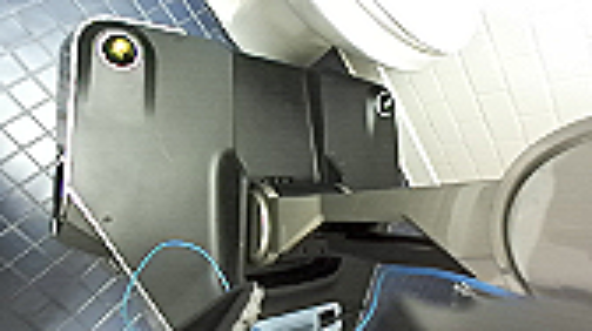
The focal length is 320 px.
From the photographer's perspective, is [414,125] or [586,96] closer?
[586,96]

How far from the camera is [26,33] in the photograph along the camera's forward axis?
60.4 centimetres

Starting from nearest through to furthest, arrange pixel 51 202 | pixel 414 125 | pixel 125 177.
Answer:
pixel 125 177 < pixel 51 202 < pixel 414 125

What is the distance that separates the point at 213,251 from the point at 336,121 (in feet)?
1.15

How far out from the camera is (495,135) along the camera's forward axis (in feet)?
2.85

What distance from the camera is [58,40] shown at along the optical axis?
2.068 feet

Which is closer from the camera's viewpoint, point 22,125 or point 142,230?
point 142,230

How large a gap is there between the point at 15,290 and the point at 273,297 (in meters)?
0.50

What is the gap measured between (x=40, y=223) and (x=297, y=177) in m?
0.51

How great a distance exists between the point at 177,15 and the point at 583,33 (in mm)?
857

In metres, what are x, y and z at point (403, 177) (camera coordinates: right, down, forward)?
(0.422, 0.013, 1.191)

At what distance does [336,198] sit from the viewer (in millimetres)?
350

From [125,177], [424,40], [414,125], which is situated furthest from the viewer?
[414,125]

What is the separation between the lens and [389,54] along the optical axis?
55.0 cm

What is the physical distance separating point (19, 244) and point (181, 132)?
421mm

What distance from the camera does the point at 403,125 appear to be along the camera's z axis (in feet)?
3.48

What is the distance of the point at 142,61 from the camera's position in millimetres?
451

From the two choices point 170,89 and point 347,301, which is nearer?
point 170,89

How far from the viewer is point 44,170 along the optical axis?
0.62 meters

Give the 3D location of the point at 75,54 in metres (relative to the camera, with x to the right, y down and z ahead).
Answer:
(-0.282, -0.157, 0.410)

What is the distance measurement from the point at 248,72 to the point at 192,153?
21.6 centimetres

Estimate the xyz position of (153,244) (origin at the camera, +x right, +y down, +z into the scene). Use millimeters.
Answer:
(-189, 96, 431)

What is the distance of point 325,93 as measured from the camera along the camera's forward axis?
0.64 m
